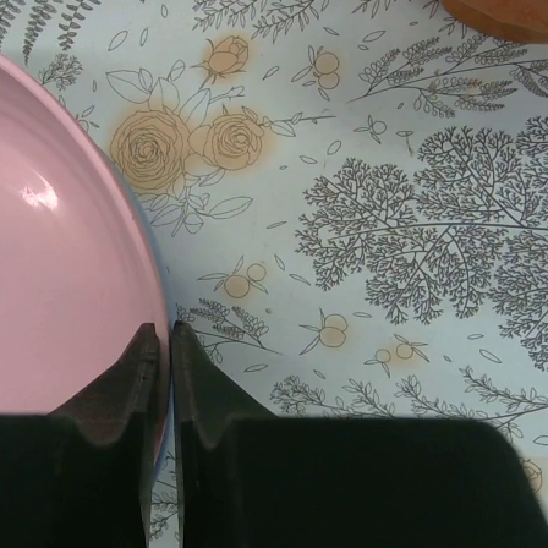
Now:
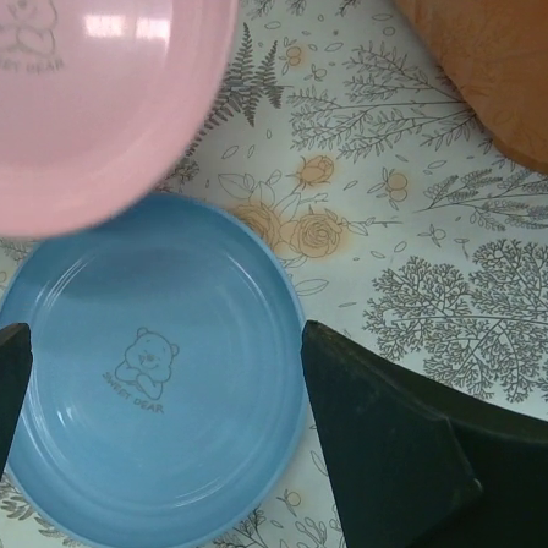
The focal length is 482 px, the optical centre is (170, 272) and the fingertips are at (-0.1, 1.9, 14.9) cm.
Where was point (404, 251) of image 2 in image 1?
[338, 152]
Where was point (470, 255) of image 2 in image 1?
[415, 150]
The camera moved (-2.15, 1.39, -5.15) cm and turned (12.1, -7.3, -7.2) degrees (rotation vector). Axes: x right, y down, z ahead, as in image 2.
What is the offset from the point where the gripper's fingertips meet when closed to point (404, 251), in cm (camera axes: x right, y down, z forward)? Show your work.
Match in image 1: (338, 152)
Lens distortion: small
Corrected for the turn = (338, 152) rotated by (-12.1, 7.3, 7.2) degrees = (413, 279)
Disparity in y = 279 - 251 = 28 px
Pixels from centre = 279 - 272 = 7 px
Depth = (focal length × move down - pixels from centre × move ahead) / disparity = (482 × 1.39 - 7 × (-5.15)) / 28 = (669.98 - (-36.05)) / 28 = 706.03 / 28 = 25.2 cm
Right of the camera = (x - centre x) × depth / focal length = (404 - 170) × 25.2 / 482 = 12.2 cm
Down from the camera = (y - centre y) × depth / focal length = (251 - 272) × 25.2 / 482 = -1.1 cm
Offset = (right, down, depth) - fingertips = (12.2, -1.1, 25.2) - (-0.1, 1.9, 14.9) = (12.3, -3.0, 10.3) cm
Between the fingers? no
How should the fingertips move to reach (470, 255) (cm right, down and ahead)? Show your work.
Match in image 1: (415, 150)
Lens distortion: small
Corrected for the turn = (415, 150) rotated by (-12.1, 7.3, 7.2) degrees = (499, 286)
Disparity in y = 286 - 255 = 31 px
Pixels from centre = 286 - 272 = 14 px
Depth = (focal length × move down - pixels from centre × move ahead) / disparity = (482 × 1.39 - 14 × (-5.15)) / 31 = (669.98 - (-72.1)) / 31 = 742.08 / 31 = 23.9 cm
Right of the camera = (x - centre x) × depth / focal length = (470 - 170) × 23.9 / 482 = 14.9 cm
Down from the camera = (y - centre y) × depth / focal length = (255 - 272) × 23.9 / 482 = -0.8 cm
Offset = (right, down, depth) - fingertips = (14.9, -0.8, 23.9) - (-0.1, 1.9, 14.9) = (15.0, -2.7, 9.0) cm
Between the fingers? no
